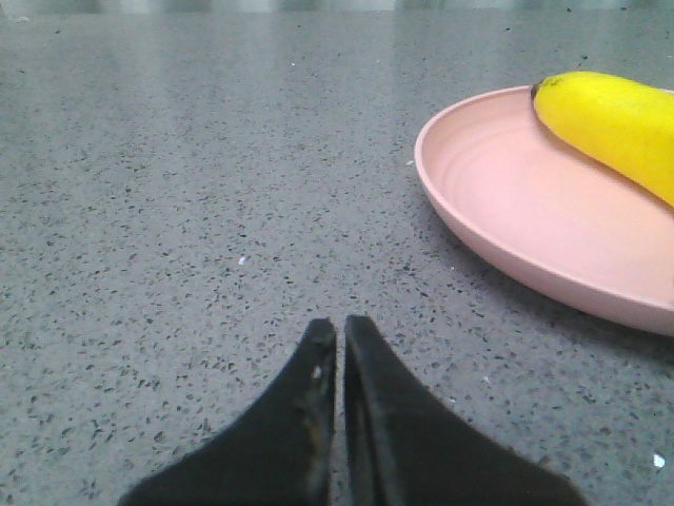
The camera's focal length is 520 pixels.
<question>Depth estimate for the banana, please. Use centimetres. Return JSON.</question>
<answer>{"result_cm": 24.3}</answer>
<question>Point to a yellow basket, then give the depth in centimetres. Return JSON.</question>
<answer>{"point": null, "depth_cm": null}</answer>
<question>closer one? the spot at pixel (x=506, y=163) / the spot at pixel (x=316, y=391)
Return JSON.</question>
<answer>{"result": "spot at pixel (x=316, y=391)"}</answer>
